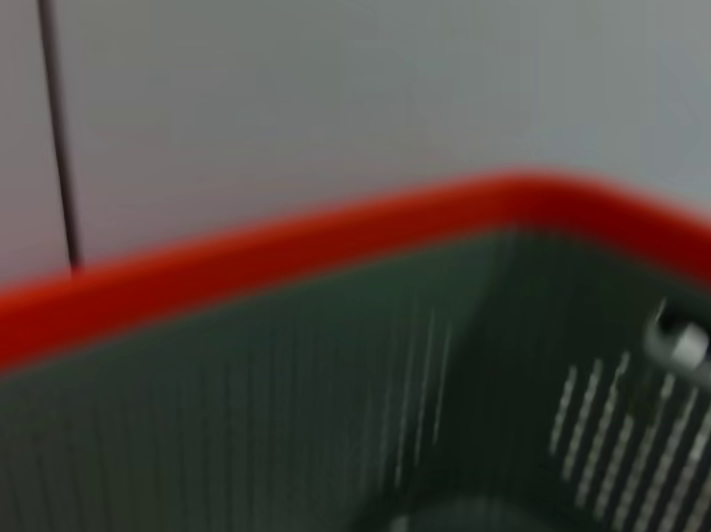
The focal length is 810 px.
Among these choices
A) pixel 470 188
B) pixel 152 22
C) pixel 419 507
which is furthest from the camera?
pixel 419 507

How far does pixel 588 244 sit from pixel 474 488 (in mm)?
147

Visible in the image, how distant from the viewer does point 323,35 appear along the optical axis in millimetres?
298

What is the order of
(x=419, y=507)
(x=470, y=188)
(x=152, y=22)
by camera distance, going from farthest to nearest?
1. (x=419, y=507)
2. (x=470, y=188)
3. (x=152, y=22)

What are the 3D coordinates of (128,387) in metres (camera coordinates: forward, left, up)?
(0.274, 0.077, -0.041)

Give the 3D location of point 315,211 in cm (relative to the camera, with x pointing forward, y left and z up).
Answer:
(33.1, 1.6, 2.2)

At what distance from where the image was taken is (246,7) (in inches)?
10.78

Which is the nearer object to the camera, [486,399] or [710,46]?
[486,399]

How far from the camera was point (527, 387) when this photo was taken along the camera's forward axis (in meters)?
0.386

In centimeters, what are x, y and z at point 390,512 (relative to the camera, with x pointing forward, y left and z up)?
(40.6, -1.7, -12.3)

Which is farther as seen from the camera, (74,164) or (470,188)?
(470,188)

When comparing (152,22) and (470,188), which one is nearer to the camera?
(152,22)

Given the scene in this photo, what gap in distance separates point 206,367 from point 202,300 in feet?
0.093

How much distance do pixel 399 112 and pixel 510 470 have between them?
0.624ft

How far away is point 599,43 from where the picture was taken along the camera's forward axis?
15.74 inches

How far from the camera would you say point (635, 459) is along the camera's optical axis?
0.364 m

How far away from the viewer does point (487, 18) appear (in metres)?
0.344

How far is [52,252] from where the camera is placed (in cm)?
27.2

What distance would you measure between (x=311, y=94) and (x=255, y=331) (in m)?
0.092

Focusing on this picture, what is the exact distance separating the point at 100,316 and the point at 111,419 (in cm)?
4.1

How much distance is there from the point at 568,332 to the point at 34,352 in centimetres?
22.8

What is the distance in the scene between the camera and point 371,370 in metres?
0.351

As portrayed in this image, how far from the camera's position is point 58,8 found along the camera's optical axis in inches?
9.35
